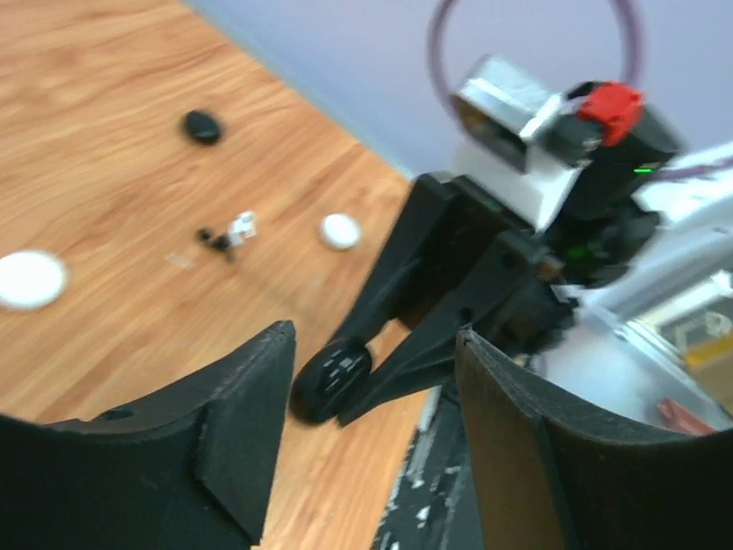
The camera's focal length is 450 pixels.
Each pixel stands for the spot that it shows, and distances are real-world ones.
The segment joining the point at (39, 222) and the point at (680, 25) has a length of 0.75 metres.
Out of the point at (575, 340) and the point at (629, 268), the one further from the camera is the point at (575, 340).
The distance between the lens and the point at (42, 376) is 0.33 metres.
